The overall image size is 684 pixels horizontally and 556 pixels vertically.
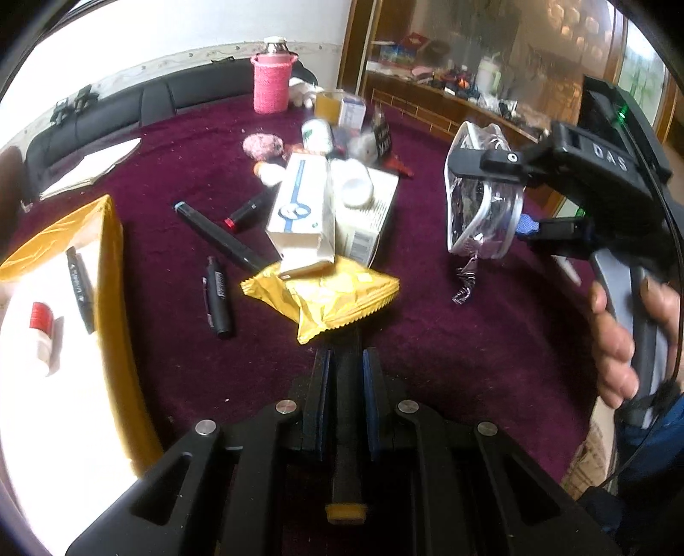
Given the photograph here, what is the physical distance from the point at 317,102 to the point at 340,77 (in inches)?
52.14

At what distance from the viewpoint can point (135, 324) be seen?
0.143 m

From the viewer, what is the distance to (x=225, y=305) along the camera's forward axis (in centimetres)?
16.2

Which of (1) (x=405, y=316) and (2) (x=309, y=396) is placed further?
(1) (x=405, y=316)

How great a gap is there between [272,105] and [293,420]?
0.592 m

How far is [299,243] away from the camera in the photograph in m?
0.147

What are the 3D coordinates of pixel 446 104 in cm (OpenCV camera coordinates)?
(43.9, -79.5, 85.4)

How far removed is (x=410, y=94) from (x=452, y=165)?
122.0cm

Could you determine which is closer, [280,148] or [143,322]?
[143,322]

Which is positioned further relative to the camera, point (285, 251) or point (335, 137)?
point (335, 137)

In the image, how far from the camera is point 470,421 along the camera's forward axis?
14.0 cm

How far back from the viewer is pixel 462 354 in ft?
0.561

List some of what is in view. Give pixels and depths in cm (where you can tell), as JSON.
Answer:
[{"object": "pink bottle", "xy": [269, 86], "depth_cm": 40.9}, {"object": "thin black marker", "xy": [346, 428], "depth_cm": 8.9}, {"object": "yellow snack packet", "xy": [329, 295], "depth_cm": 14.9}, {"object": "red-capped tube", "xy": [41, 334]}, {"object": "yellow tray", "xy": [111, 265]}, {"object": "black pen", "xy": [79, 287]}]

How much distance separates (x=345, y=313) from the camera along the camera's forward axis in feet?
0.476

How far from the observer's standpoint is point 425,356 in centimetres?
16.7

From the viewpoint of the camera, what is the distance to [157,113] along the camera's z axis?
83.2 centimetres

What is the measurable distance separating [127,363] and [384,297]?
0.161 m

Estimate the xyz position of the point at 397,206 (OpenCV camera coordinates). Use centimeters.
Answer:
(6.0, -9.1, 27.5)
